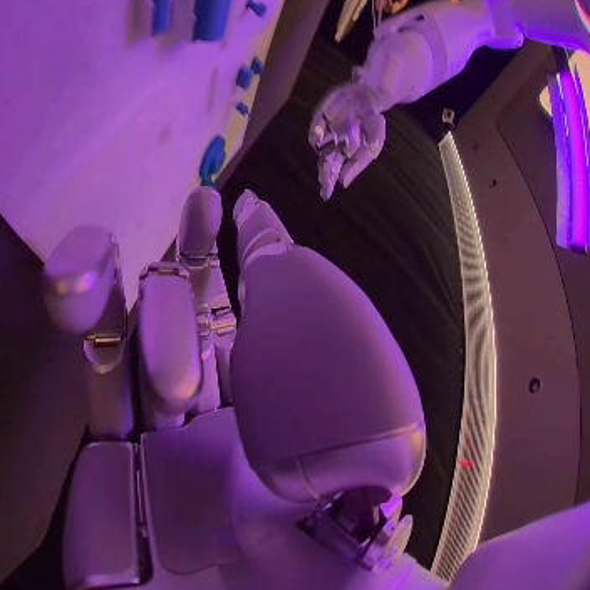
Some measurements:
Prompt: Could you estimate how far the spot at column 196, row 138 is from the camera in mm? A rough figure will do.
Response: ~233 millimeters.

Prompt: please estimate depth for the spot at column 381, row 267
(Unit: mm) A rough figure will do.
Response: ~1229 millimeters.

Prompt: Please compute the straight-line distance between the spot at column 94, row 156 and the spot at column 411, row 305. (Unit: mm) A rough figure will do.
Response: ~1488 millimeters.

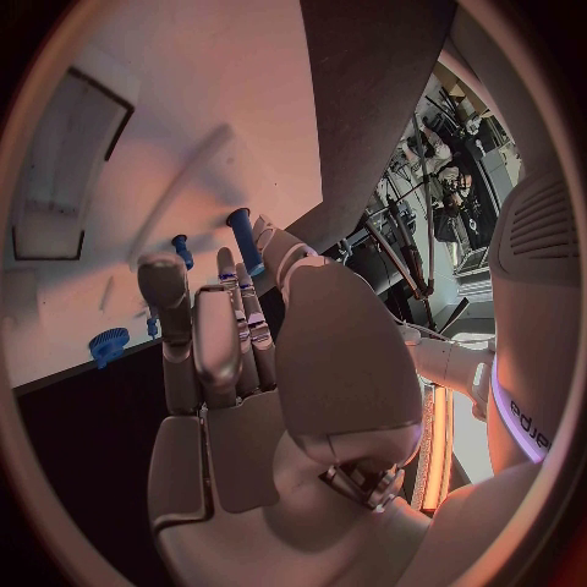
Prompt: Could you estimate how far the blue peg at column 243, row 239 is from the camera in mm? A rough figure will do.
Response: ~123 millimeters.

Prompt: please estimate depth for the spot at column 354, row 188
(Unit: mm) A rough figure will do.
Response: ~242 millimeters.

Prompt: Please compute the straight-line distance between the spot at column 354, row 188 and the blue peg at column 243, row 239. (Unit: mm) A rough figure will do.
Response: ~214 millimeters.

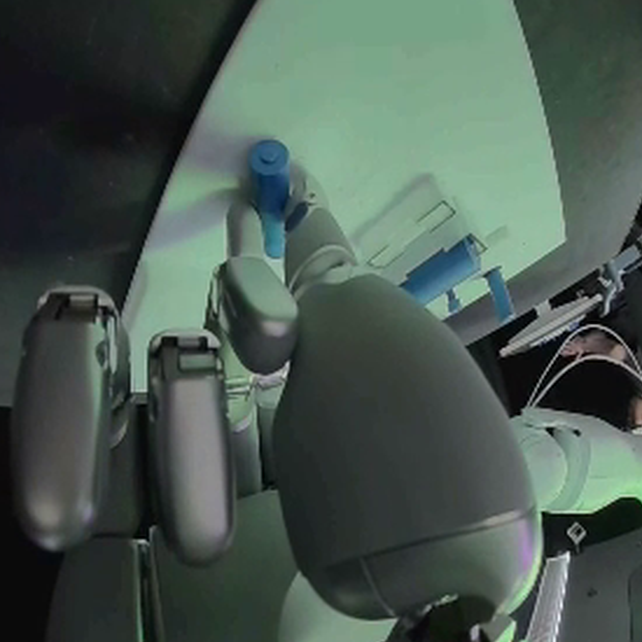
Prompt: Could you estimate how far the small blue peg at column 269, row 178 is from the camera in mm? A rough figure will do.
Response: ~106 millimeters.

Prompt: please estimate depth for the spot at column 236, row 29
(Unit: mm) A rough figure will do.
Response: ~75 millimeters.

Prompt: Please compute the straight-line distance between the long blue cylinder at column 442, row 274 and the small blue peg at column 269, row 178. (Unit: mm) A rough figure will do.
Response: ~129 millimeters.

